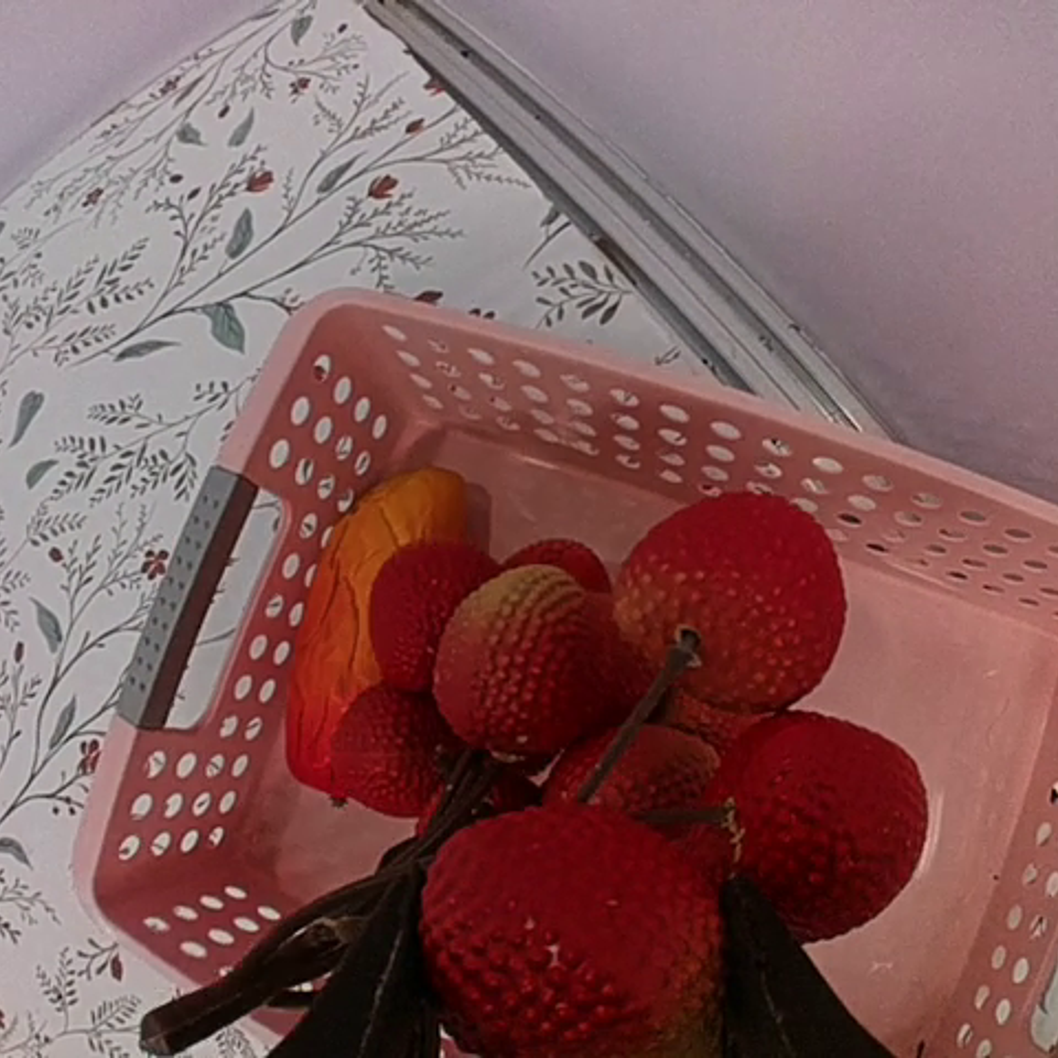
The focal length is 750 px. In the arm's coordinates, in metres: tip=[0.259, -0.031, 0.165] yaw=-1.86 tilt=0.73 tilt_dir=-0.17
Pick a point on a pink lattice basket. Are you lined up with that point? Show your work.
Pink lattice basket: at (1037, 651)
Going straight down, the gripper lands at: (573, 909)
Error right in the picture ≈ 0.155 m
Error up in the picture ≈ 0.041 m
Picture right, in the arm's axes = (cos(yaw), sin(yaw)) = (cos(-1.86), sin(-1.86)) = (-0.285, -0.958)
Picture up, in the arm's axes = (-sin(yaw), cos(yaw)) = (0.958, -0.285)
Move = error right × picture right + error up × picture up = 0.155 × (-0.285, -0.958) + 0.041 × (0.958, -0.285) = (-0.005, -0.160) m
Goal = tip + move = (0.259, -0.031) + (-0.005, -0.160) = (0.254, -0.191) m
Length of the move = √((-0.005)² + (-0.160)²) = 0.160 m
Lined up (within 0.02 m)? 0.160 ≥ 0.02, so no
